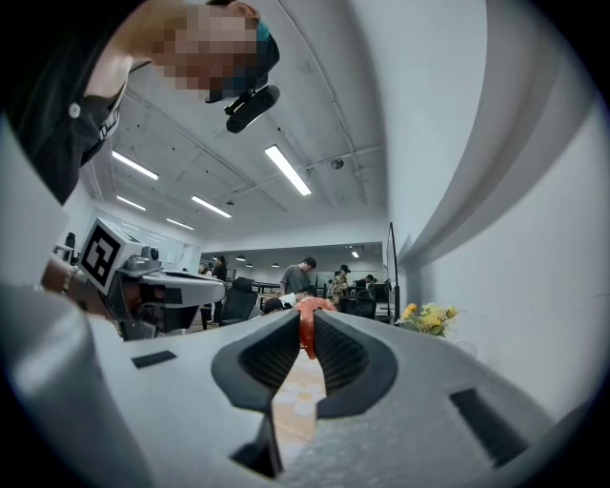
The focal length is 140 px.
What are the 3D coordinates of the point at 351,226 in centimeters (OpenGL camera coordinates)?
(107.6, 34.5, -334.6)

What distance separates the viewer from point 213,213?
17.070ft

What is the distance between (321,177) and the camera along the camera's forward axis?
2708mm

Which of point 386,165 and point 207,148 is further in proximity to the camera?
point 207,148

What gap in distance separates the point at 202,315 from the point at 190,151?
337.9 centimetres

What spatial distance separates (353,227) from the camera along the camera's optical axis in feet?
10.882

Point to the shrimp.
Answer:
(307, 328)

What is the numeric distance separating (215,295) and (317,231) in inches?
142.51

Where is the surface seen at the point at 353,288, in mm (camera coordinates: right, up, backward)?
(590, -600, -1715)

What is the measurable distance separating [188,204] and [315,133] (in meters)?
5.518

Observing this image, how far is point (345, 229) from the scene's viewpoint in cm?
339.8

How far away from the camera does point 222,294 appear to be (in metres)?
0.170

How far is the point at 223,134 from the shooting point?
79.82 inches

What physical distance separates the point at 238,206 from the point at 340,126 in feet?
13.342

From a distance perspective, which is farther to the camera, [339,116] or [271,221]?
[271,221]

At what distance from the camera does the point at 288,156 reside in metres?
2.526

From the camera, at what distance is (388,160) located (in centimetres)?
160.0

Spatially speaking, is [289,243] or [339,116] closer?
[339,116]
